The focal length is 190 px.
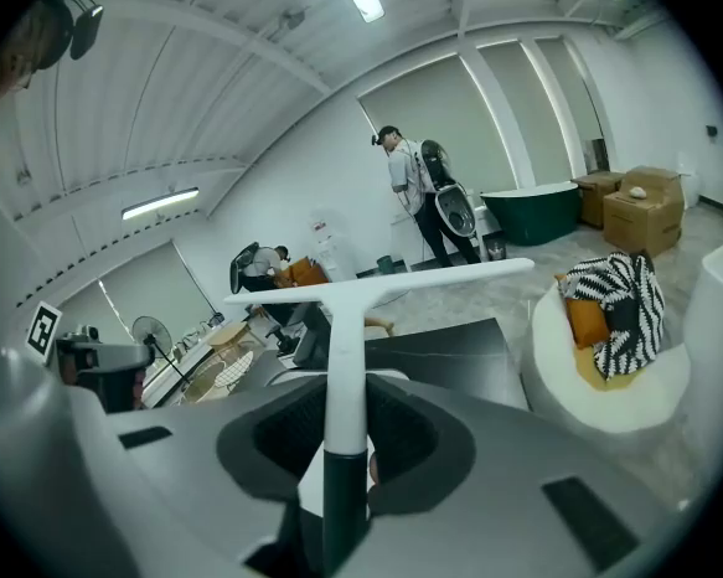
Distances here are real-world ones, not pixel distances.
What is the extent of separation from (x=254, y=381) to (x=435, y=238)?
1.766 m

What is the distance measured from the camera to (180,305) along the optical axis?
9.389 feet

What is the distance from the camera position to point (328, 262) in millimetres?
2805

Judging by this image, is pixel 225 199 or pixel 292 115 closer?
pixel 292 115

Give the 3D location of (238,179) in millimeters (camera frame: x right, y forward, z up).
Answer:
(-2276, 2783, 2069)

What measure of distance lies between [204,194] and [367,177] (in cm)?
323.1

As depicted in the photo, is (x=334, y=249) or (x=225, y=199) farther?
(x=225, y=199)

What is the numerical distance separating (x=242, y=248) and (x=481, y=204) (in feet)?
14.525

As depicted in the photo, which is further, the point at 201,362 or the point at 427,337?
the point at 201,362

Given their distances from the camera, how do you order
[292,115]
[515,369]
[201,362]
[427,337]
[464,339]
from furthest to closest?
[201,362], [292,115], [427,337], [464,339], [515,369]

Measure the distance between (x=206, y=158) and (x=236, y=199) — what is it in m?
1.208

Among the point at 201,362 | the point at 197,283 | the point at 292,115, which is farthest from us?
the point at 197,283

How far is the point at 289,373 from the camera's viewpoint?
20.59 inches

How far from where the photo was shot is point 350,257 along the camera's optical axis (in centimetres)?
296.5

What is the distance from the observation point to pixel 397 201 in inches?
96.86

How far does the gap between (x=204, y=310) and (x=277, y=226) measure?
252.0 centimetres

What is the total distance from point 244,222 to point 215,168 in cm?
132.4

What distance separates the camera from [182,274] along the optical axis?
2.994 m

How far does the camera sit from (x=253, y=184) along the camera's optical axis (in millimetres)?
2783

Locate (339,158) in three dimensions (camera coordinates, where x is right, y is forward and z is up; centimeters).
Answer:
(-29.7, 233.2, 187.0)

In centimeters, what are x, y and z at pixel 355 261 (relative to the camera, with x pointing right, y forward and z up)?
(-9.9, 302.6, 45.6)

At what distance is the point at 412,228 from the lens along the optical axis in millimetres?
2107

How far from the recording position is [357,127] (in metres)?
2.074
